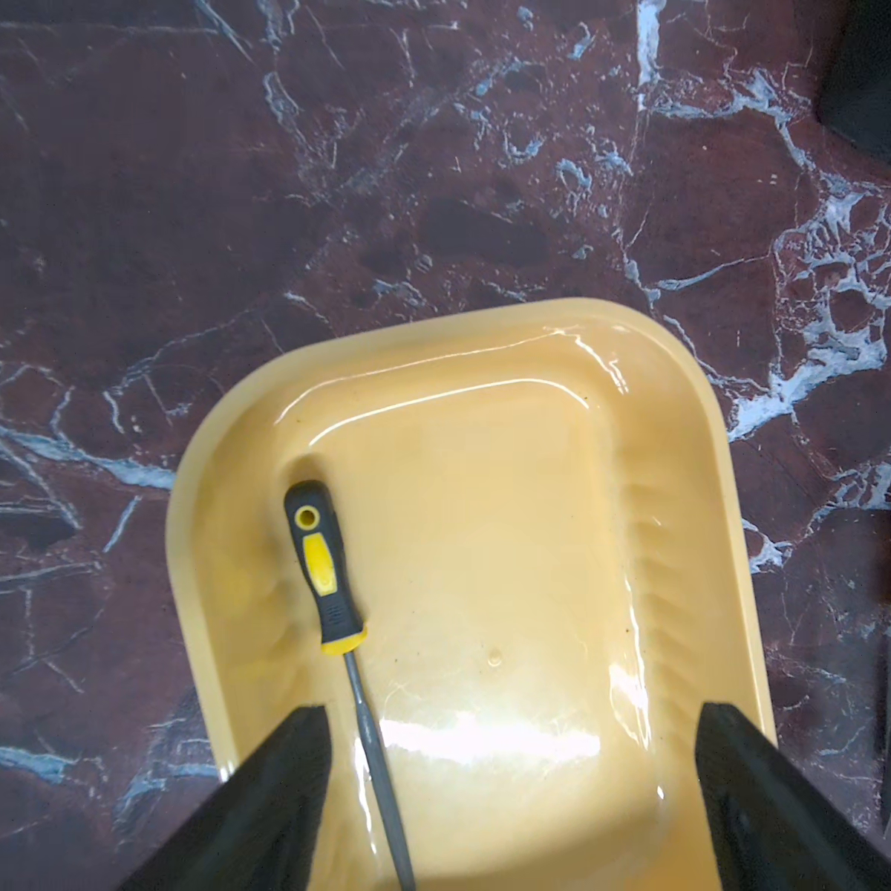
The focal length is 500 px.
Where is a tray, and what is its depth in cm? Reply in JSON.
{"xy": [510, 440], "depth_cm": 20.8}
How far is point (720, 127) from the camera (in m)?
0.230
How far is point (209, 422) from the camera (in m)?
0.128
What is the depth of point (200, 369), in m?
0.186
